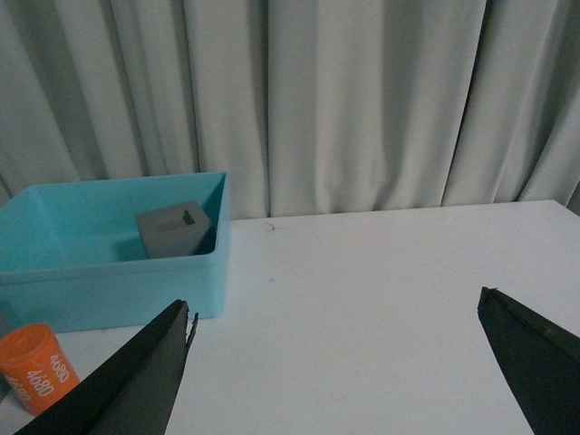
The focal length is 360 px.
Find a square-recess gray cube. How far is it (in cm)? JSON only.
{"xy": [176, 230], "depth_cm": 47.0}
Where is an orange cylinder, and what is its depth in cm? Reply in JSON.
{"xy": [34, 366], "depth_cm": 31.3}
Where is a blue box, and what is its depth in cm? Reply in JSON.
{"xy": [59, 248], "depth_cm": 59.3}
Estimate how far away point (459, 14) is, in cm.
48.4
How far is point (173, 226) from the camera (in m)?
0.490
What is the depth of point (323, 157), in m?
0.603
